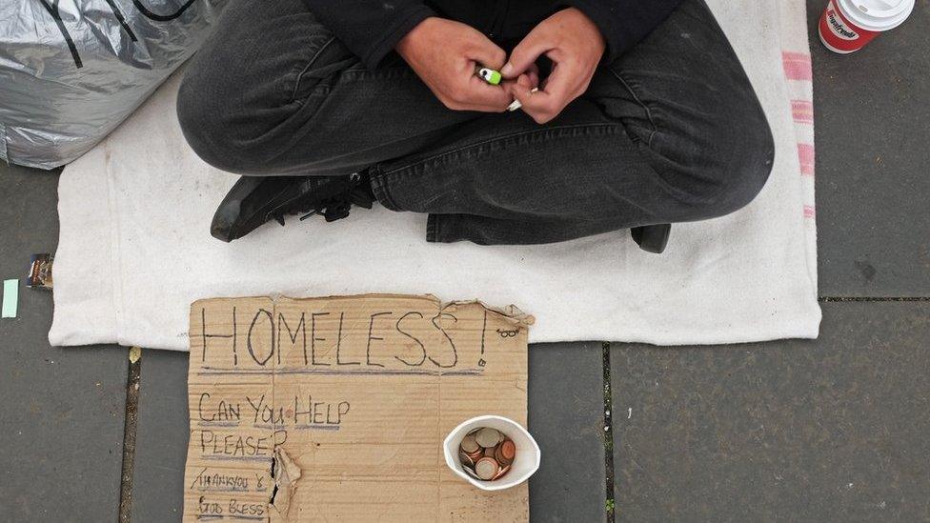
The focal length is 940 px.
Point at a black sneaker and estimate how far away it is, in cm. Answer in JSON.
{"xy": [286, 201], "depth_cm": 94.0}
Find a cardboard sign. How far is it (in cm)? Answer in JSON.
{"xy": [347, 406], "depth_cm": 94.4}
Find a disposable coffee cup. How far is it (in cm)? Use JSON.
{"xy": [509, 431], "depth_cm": 90.6}
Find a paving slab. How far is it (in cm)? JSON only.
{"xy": [548, 423], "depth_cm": 95.4}
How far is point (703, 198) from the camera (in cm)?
83.6
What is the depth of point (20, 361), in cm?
99.0
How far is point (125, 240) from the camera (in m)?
0.991
